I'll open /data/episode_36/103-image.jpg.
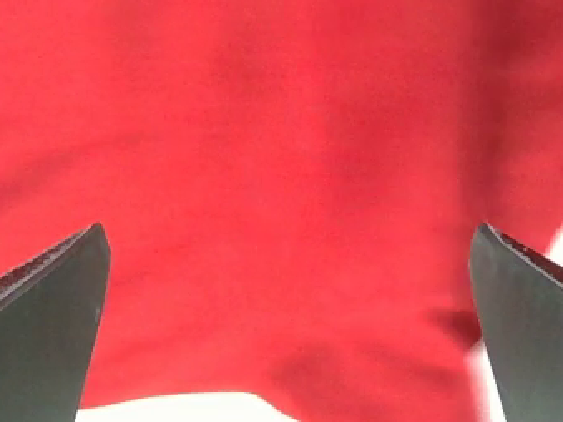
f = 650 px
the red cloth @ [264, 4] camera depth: 0.232 m.
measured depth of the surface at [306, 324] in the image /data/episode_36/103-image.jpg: 0.267 m.
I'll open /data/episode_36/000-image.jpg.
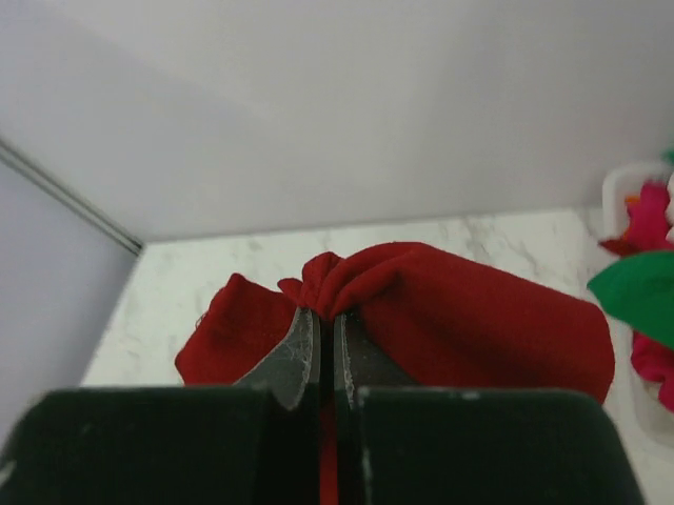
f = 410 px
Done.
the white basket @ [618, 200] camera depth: 0.527 m.
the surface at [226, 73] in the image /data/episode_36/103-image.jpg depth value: 0.243 m.
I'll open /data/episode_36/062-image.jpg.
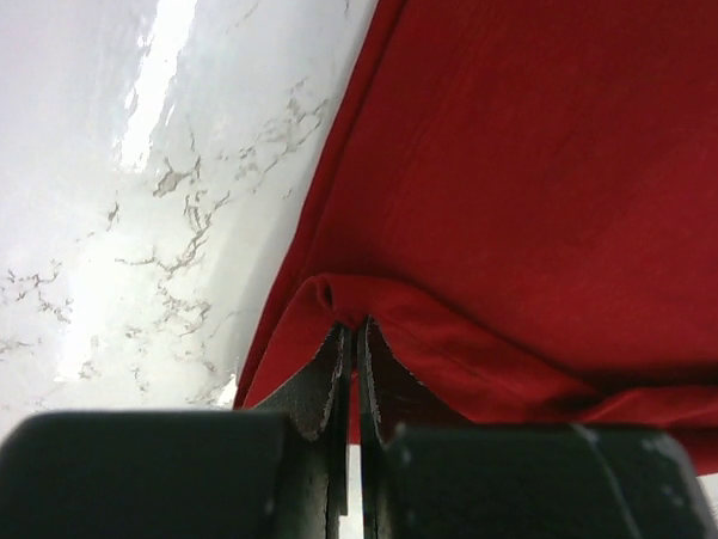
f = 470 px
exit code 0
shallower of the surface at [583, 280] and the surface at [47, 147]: The surface at [47, 147].
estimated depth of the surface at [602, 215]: 0.164 m.
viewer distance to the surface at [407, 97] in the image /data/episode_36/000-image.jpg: 0.525 m.
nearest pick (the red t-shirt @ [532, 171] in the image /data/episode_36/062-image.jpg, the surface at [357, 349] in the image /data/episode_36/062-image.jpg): The surface at [357, 349] in the image /data/episode_36/062-image.jpg.
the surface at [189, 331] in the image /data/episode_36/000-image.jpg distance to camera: 0.815 m.
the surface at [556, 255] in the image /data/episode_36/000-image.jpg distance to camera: 0.624 m.
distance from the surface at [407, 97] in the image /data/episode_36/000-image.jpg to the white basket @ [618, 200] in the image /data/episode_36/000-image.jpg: 0.304 m.
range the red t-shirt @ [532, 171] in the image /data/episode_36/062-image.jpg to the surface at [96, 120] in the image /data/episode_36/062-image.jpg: 0.131 m.
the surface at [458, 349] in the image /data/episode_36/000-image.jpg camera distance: 0.135 m.
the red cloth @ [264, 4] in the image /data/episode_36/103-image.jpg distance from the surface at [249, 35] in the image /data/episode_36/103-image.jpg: 0.013 m.
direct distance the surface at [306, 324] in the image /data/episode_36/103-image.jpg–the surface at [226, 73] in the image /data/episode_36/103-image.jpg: 0.105 m.
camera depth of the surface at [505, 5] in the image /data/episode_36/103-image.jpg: 0.213 m.
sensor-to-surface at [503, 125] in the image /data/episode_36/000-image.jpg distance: 0.531 m.
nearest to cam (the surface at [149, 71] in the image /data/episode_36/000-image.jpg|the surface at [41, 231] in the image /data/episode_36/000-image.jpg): The surface at [149, 71] in the image /data/episode_36/000-image.jpg.
